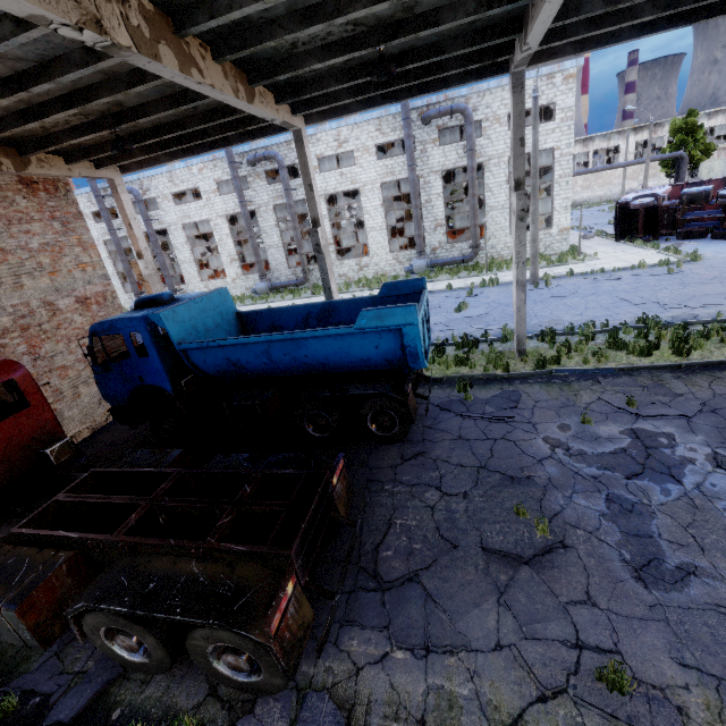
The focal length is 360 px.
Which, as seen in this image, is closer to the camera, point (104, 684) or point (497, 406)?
point (104, 684)

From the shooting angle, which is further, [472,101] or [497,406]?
[472,101]

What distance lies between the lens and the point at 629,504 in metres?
5.89

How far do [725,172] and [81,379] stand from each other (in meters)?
53.5

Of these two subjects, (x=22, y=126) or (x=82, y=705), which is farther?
(x=22, y=126)

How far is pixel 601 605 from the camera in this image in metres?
4.60

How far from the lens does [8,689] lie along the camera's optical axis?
4824mm

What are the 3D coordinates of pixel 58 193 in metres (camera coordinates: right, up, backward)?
(-9.54, 5.31, -11.37)

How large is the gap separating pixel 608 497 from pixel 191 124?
1272 cm

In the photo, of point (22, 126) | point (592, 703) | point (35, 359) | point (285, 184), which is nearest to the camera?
point (592, 703)

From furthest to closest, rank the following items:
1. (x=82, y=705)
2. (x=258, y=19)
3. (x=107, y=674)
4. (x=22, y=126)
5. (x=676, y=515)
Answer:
(x=22, y=126)
(x=258, y=19)
(x=676, y=515)
(x=107, y=674)
(x=82, y=705)

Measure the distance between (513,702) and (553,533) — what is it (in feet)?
7.63

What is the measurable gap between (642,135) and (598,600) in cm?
7282

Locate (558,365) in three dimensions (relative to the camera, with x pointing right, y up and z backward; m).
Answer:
(5.73, -0.08, -10.63)

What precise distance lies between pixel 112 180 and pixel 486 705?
53.9ft

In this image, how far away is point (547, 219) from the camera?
100ft

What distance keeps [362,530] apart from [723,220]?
2847cm

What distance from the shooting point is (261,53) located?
23.9 feet

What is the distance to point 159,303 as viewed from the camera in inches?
375

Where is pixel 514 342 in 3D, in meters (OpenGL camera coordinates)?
(4.98, 0.69, -11.93)

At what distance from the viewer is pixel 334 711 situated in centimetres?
398

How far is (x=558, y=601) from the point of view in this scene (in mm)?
4695

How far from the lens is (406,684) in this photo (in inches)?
165
